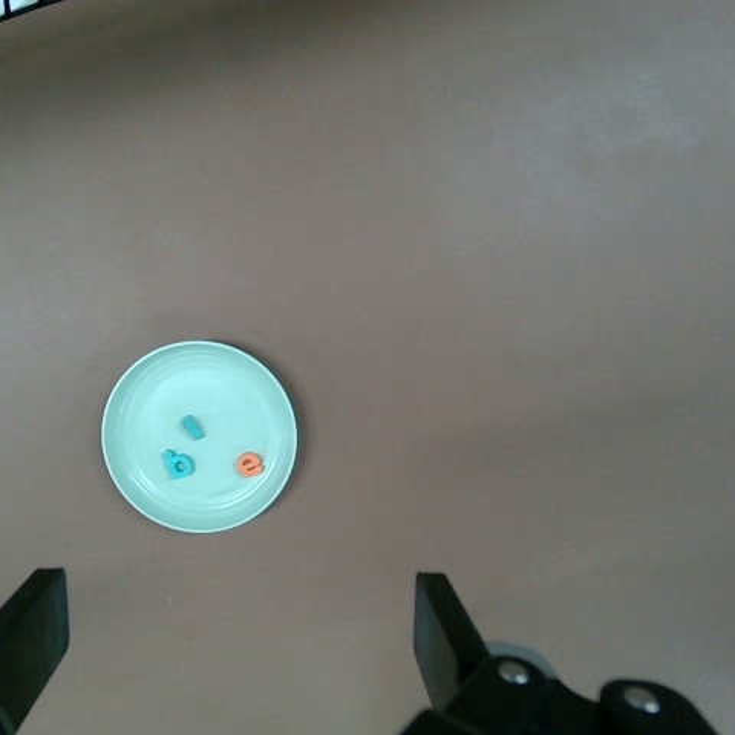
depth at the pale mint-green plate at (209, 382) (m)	0.61
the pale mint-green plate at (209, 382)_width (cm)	20
